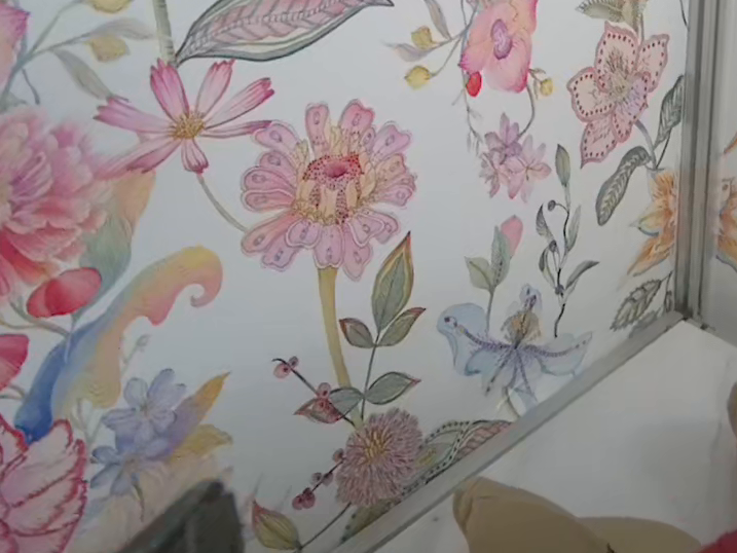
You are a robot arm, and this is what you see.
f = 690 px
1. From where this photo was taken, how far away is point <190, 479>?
60.3 centimeters, roughly.
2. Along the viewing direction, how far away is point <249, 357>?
59.8 centimeters or so.
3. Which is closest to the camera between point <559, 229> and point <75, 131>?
Point <75, 131> is closer to the camera.
